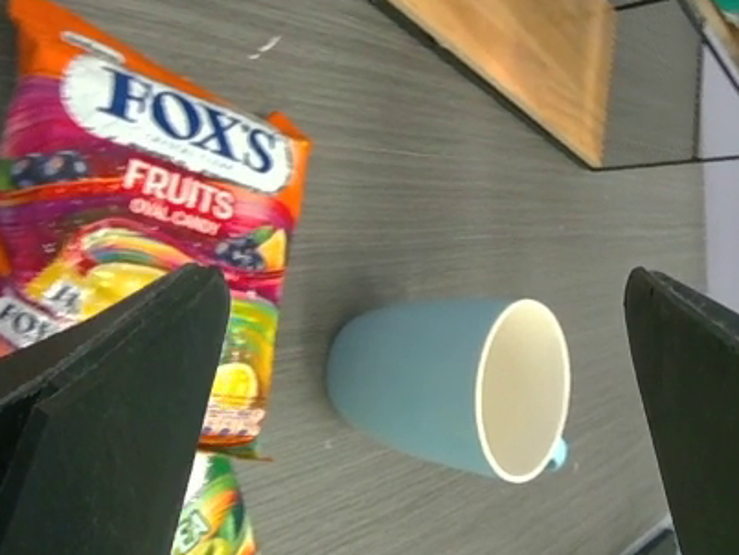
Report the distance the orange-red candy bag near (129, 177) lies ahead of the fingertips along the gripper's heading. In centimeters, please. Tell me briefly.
Approx. 8.4 cm.
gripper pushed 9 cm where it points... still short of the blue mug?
no
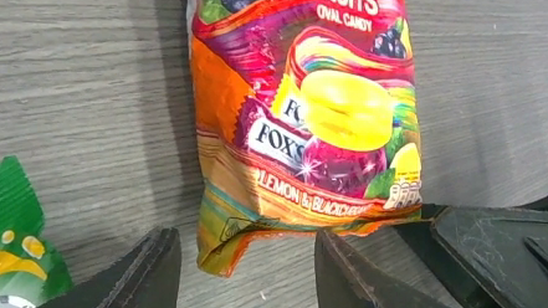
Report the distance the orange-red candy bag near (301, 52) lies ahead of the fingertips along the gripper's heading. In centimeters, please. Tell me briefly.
Approx. 5.9 cm.
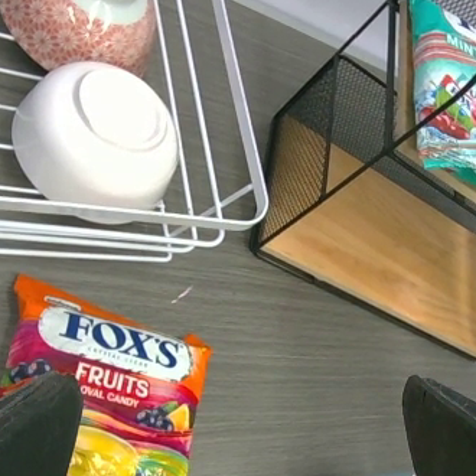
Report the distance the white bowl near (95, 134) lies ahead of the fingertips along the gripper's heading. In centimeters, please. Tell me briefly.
Approx. 21.6 cm.
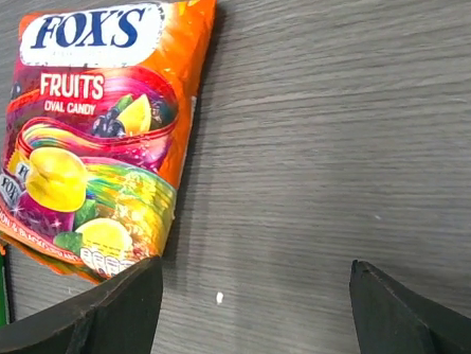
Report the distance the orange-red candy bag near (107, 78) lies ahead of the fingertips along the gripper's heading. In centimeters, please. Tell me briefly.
Approx. 8.6 cm.
